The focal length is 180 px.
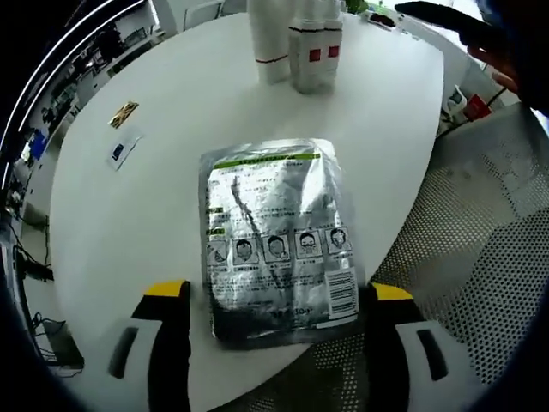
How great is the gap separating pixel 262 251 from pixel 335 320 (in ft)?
0.24

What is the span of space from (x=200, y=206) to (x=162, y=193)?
48 millimetres

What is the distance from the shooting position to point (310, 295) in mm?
110

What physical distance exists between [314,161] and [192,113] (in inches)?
6.31

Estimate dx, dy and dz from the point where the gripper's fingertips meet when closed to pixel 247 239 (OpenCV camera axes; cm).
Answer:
(-1.9, -2.7, 0.1)

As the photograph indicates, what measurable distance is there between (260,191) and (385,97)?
21.8 centimetres

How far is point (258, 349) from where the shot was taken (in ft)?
0.32

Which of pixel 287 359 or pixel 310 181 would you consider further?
pixel 310 181

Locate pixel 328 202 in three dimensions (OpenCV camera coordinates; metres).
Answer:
(0.037, -0.003, 0.134)

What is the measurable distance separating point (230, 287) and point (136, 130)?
25.6cm

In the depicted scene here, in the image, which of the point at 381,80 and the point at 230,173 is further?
the point at 381,80

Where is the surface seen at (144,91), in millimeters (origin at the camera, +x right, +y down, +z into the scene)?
(-278, -236, 240)

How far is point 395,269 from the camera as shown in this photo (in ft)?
0.37

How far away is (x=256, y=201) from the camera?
13.5 centimetres

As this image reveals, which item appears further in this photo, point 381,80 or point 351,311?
point 381,80

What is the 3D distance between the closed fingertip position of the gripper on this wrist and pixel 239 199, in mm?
62

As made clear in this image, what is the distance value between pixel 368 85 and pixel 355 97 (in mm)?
53

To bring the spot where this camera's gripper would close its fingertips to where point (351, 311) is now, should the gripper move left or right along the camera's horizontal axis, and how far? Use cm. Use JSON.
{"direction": "right", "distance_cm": 5.3}

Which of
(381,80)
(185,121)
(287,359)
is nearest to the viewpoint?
(287,359)

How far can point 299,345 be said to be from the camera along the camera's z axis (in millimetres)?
98

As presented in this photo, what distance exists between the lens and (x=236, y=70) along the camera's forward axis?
0.22 meters

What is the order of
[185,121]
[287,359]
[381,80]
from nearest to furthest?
[287,359] → [185,121] → [381,80]

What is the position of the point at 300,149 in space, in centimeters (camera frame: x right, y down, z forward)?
(1.9, -4.9, 15.3)

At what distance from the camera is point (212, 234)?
129 millimetres

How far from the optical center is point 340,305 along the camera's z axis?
0.11 m

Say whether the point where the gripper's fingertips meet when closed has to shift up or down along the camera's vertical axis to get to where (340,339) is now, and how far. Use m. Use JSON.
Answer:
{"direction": "down", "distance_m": 0.044}

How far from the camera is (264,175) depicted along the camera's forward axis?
0.14 metres
